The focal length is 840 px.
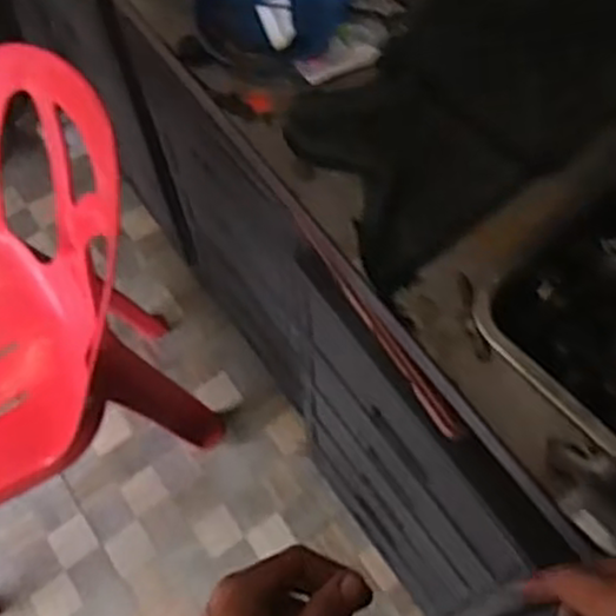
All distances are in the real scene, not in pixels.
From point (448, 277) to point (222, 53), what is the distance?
11.96 inches

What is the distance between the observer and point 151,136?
1.215 m

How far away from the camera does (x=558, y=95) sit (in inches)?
28.30

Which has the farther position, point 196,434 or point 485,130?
point 196,434

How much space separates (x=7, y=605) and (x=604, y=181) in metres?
1.192

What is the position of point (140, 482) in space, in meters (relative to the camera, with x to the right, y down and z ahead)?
(-0.286, 0.293, 1.493)

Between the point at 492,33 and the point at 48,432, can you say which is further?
the point at 48,432

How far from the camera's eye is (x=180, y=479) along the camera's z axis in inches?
59.06

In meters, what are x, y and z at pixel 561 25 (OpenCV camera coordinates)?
(0.226, -0.252, 0.727)

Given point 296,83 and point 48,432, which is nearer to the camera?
point 296,83

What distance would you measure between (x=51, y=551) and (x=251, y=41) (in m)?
1.006

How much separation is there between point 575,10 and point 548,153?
139 millimetres

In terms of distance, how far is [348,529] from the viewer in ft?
4.767

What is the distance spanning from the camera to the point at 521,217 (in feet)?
2.270

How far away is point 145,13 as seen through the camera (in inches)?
30.68

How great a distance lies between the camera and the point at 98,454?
1.491 meters

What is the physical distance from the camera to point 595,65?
721mm

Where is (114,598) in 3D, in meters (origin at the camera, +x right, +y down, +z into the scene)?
(-0.315, 0.469, 1.444)

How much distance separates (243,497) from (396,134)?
3.036ft

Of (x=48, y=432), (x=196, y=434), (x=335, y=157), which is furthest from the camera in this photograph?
(x=196, y=434)

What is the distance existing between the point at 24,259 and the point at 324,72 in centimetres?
58.4

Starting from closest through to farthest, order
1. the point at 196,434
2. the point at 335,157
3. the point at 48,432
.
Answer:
1. the point at 335,157
2. the point at 48,432
3. the point at 196,434

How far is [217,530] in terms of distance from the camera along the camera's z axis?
4.842 ft
